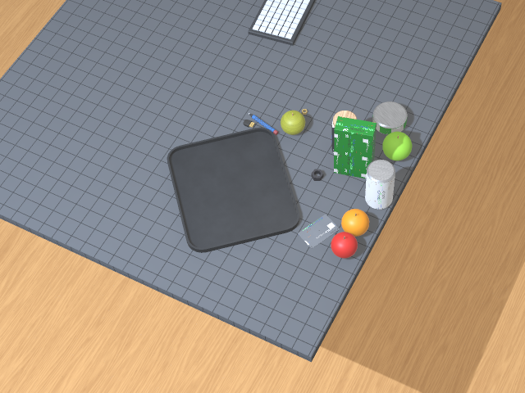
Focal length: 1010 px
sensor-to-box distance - 7.7 ft
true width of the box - 0.3 ft
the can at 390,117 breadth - 0.3 ft
